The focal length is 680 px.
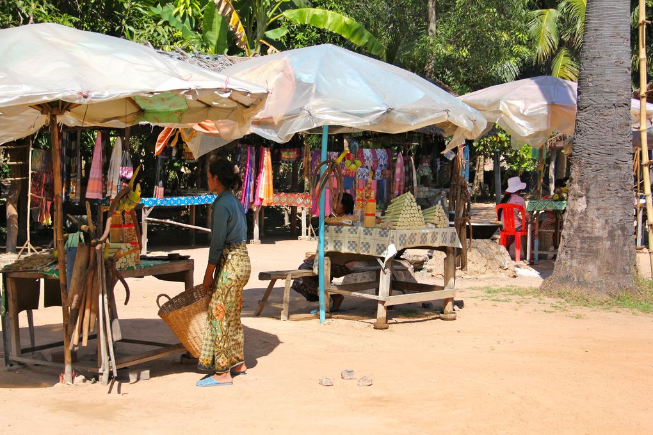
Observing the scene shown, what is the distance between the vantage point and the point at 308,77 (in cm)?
683

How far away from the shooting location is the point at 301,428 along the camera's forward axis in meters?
4.25

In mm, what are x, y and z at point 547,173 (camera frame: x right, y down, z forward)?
(9953, -2008, 30844)

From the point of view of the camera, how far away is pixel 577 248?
348 inches

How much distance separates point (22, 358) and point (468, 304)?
17.2 ft

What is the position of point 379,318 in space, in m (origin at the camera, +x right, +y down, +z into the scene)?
(0.56, 1.06, 7.13)

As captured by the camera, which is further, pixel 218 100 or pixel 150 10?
pixel 150 10

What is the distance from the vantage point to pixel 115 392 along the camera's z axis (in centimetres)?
486

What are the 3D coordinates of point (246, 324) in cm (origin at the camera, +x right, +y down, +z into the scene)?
(-84, 113, 722)

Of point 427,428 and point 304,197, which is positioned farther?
point 304,197

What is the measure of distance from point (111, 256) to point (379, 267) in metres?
3.74

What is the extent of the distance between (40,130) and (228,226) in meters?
9.69

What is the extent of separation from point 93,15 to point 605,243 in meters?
11.7

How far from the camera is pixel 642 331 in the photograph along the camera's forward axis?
7.19m

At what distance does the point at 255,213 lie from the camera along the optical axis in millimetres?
15008

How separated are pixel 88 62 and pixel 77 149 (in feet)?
29.2

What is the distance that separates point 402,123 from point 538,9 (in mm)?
19577

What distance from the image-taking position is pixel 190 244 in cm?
1475

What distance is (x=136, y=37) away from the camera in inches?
584

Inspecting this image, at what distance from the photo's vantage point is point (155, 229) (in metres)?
17.3

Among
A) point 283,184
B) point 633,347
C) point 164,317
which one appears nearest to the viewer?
point 164,317

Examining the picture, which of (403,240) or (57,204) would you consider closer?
(57,204)

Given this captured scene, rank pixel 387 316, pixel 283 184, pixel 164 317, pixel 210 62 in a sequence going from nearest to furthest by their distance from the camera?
1. pixel 164 317
2. pixel 387 316
3. pixel 210 62
4. pixel 283 184
